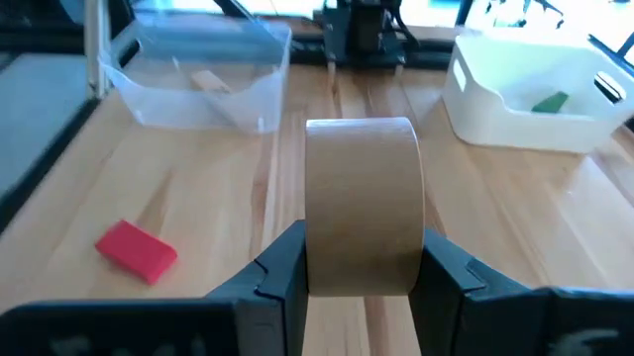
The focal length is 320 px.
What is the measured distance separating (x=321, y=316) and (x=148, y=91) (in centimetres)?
29.4

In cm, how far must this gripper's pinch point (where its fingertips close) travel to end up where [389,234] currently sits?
2.8

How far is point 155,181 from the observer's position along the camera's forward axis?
1.092 feet

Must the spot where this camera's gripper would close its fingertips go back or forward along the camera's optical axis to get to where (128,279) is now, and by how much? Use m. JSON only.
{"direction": "forward", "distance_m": 0.152}

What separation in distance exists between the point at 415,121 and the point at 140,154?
340 millimetres

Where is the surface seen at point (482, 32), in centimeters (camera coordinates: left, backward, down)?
(-31.9, -64.1, -29.4)

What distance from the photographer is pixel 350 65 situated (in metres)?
0.50

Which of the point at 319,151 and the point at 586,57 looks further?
the point at 586,57

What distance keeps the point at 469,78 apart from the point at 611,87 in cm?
19.7

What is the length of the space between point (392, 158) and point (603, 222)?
1.230ft

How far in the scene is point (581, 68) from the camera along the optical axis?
437mm

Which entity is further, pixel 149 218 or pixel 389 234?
pixel 149 218

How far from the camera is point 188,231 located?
296 mm

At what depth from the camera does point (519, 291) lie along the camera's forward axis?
2.37 inches

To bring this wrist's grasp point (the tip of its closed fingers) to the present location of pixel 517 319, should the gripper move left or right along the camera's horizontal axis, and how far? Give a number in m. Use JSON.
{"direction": "right", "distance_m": 0.018}

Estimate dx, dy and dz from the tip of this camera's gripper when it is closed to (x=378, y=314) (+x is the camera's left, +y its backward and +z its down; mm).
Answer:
(-33, -148, 91)

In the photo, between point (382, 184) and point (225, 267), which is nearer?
point (382, 184)

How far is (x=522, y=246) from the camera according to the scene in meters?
0.31

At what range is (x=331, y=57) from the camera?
0.48 meters

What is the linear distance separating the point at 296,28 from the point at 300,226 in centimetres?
58.4

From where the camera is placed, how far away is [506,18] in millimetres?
2874

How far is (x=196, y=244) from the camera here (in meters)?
0.29

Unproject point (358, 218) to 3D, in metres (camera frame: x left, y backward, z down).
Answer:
(-0.009, -0.081, 0.010)

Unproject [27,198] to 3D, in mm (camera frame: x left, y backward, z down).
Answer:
(287, -307, 19)

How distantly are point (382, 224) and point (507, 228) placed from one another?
0.30 metres

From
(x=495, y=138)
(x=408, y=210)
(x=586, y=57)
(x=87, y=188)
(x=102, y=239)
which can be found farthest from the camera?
(x=586, y=57)

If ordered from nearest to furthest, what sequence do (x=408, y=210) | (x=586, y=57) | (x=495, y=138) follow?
(x=408, y=210)
(x=495, y=138)
(x=586, y=57)
